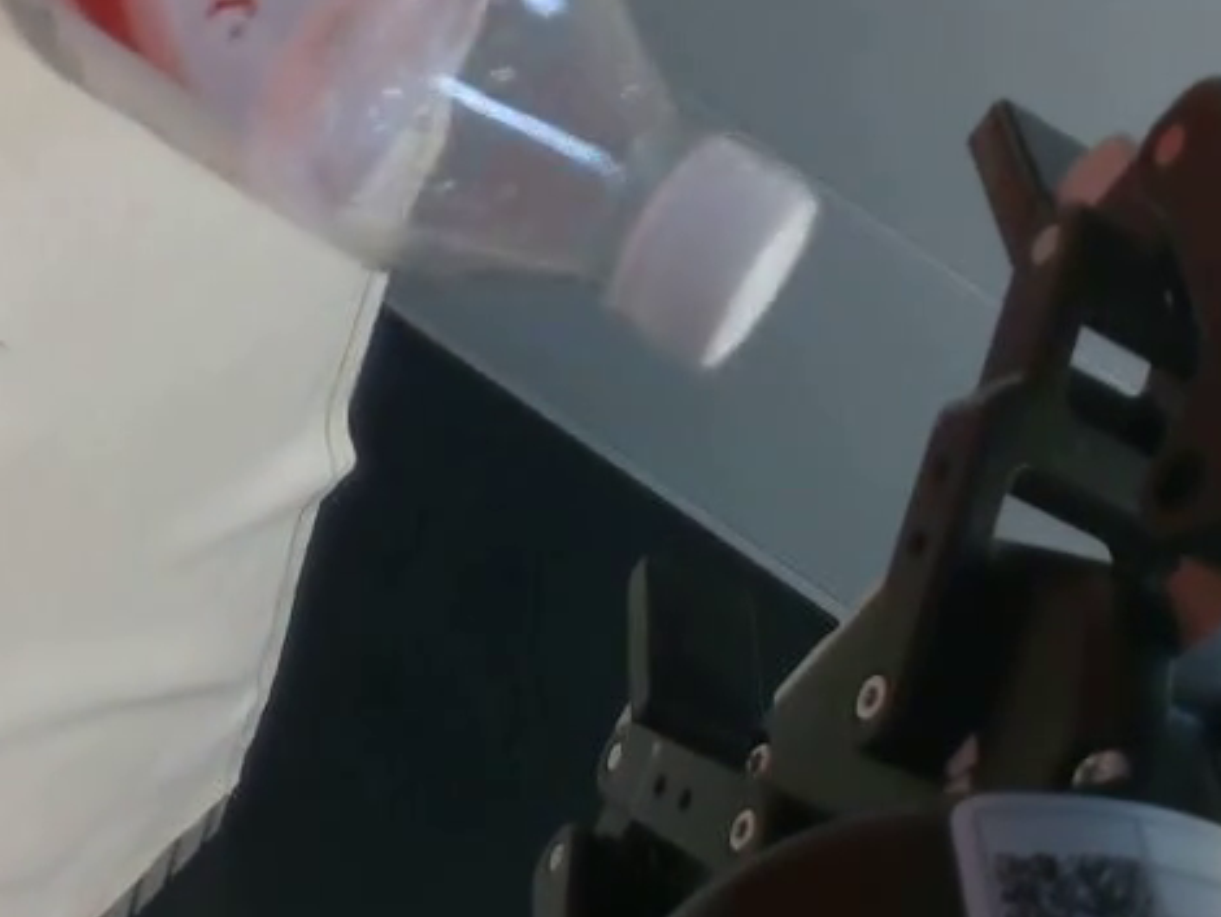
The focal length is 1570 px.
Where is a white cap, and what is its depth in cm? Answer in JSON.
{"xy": [713, 250], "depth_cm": 22.8}
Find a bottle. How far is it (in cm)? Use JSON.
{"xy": [440, 94], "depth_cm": 22.4}
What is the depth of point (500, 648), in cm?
133.7
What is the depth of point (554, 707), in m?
1.33
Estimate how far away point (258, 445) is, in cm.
78.6
